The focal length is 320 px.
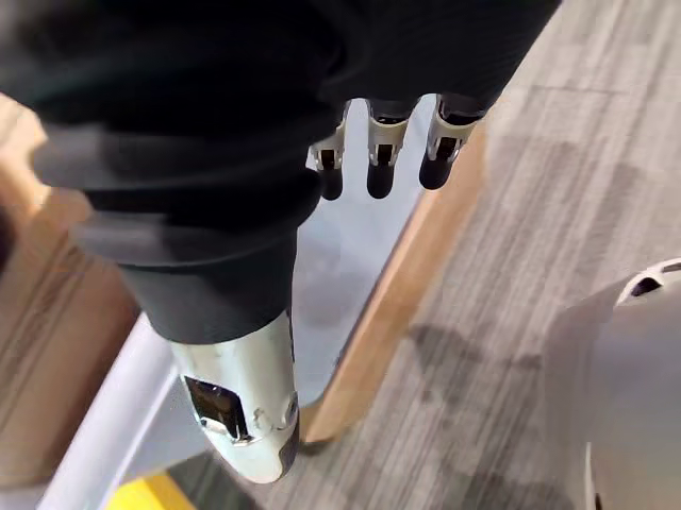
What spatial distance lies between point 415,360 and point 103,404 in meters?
0.500

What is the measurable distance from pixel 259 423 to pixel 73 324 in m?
0.136

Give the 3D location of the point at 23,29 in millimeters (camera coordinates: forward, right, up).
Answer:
(38, -37, 29)

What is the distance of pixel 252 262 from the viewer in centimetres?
6.2

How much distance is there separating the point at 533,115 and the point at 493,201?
0.183 meters

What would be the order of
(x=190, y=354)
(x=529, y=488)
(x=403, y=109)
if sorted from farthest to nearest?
(x=529, y=488) > (x=403, y=109) > (x=190, y=354)

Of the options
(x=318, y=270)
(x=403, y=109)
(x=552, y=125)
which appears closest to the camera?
(x=403, y=109)

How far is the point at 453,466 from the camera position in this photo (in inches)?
19.56

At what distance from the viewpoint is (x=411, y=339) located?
57.4 cm

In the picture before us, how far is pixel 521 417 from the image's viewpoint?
482 millimetres

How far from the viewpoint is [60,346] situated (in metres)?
0.161

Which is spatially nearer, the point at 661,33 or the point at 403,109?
the point at 403,109

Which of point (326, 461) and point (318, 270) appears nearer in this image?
point (318, 270)

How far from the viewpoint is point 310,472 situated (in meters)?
0.578

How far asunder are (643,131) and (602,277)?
0.852 feet

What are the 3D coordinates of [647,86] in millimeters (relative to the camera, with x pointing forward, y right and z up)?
(536, 536, 306)

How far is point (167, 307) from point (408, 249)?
0.436m

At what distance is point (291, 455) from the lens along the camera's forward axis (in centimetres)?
10.6

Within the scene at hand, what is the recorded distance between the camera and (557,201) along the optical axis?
21.46 inches

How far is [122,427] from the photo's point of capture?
142 mm

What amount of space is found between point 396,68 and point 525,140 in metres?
0.660

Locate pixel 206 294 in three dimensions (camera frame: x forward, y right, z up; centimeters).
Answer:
(6.1, -2.3, -0.5)

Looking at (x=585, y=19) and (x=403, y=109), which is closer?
(x=403, y=109)
